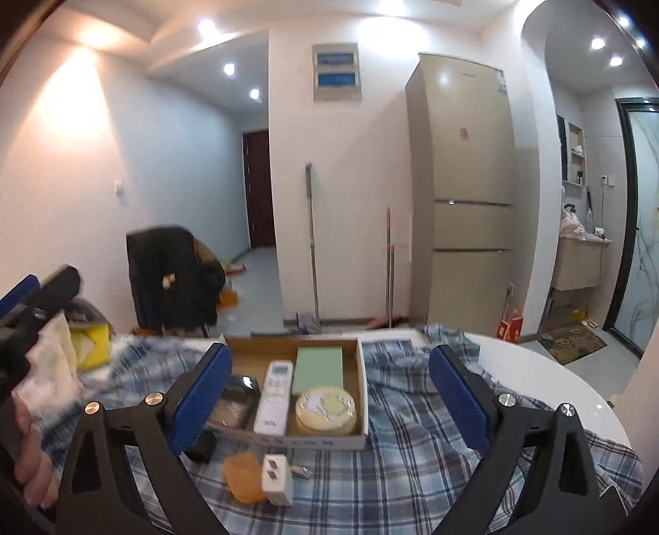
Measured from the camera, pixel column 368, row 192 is 62.8 inches away.
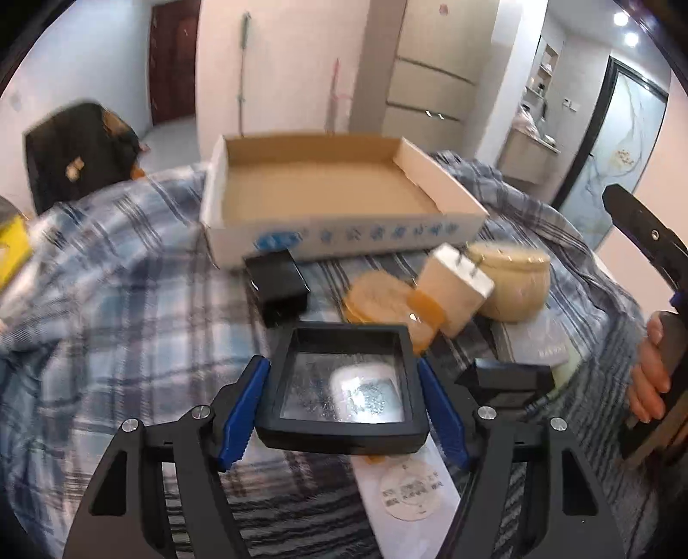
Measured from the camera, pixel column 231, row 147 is 10.0 inches away.
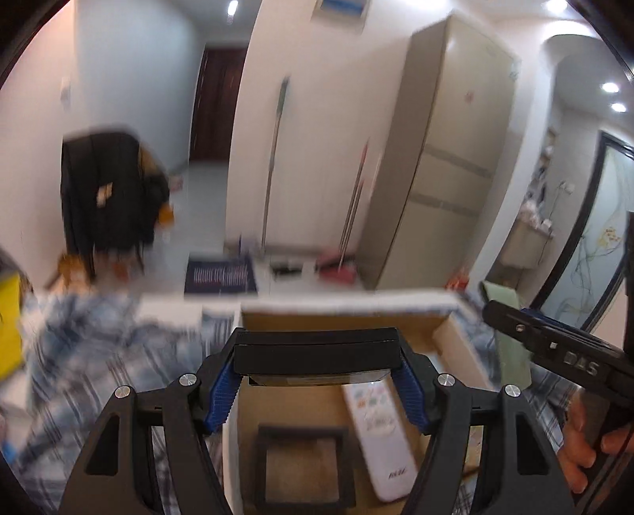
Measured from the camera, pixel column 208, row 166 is 138.0 inches away.
